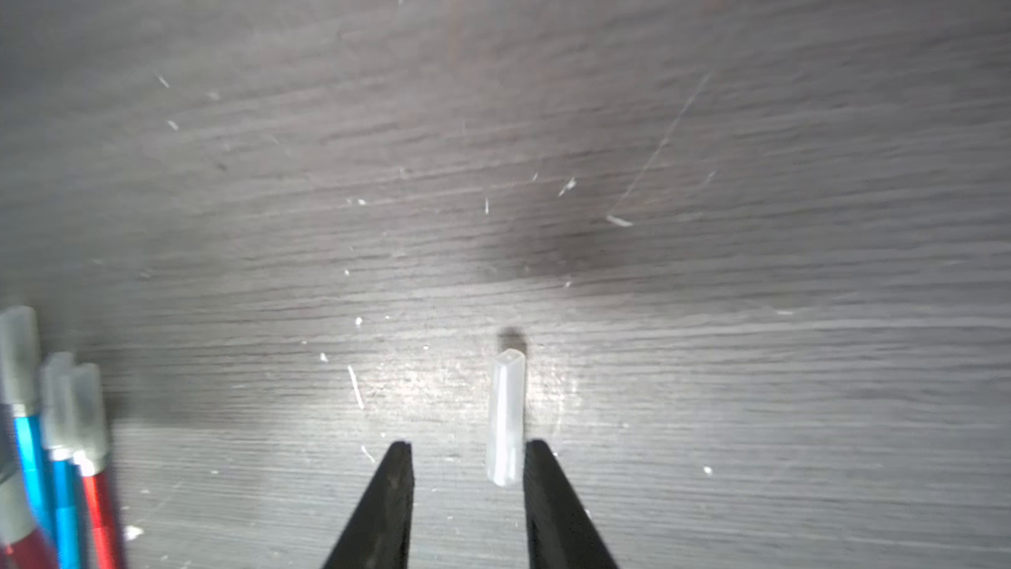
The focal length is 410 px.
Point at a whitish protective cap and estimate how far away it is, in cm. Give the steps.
Location: (13, 322)
Edges: (10, 307), (22, 405)
Span in pixels = √((22 − 10)² + (405 − 307)²) = 99 px
Actual span ≈ 4.3 cm
Depth = focal length × actual span ÷ span in pixels = 410 × 4.3 ÷ 99 = 17.8 cm
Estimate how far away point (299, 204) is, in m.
0.148
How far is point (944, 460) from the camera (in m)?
0.116
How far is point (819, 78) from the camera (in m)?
0.106
